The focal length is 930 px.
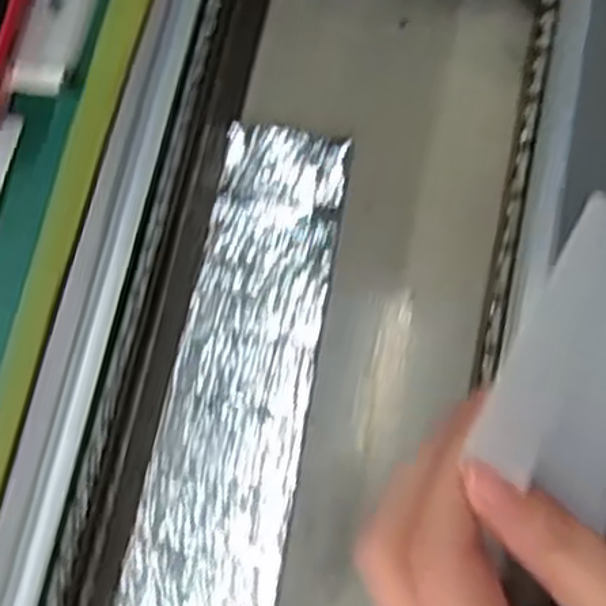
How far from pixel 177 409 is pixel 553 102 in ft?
0.663

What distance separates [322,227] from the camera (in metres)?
0.429

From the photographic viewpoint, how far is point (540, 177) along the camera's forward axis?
12.72 inches

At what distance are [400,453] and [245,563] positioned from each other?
8.2 centimetres

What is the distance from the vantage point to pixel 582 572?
22.0 centimetres

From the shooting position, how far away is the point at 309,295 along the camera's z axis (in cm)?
42.3

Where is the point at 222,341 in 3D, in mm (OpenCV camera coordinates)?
(-37, 18, 421)

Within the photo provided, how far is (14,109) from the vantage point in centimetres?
33.4

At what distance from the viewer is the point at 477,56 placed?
18.39 inches

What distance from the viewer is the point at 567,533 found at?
22.3 cm

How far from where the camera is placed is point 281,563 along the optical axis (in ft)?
1.283

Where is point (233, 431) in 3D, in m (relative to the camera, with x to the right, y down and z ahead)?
(-0.031, 0.057, 0.407)

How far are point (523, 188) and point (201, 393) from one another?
0.167 meters

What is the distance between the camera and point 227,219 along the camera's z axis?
1.431ft

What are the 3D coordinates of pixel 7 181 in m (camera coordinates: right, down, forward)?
(-0.109, -0.045, 0.335)

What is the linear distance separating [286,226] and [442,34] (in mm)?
128

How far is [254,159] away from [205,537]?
0.175m

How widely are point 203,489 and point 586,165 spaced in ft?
0.678
